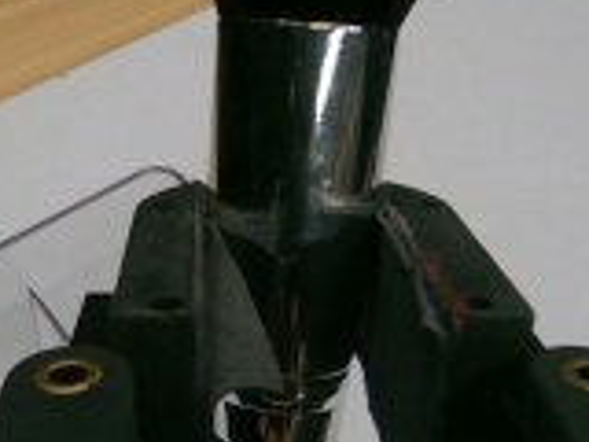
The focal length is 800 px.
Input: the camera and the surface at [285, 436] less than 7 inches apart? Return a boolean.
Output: true
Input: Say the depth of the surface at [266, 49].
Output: 3.6 inches
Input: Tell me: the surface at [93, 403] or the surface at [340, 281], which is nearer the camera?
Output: the surface at [93, 403]
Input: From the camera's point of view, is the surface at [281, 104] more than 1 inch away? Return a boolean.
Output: true
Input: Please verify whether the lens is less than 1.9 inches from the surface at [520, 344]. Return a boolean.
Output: false
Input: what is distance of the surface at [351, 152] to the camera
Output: 3.7 inches
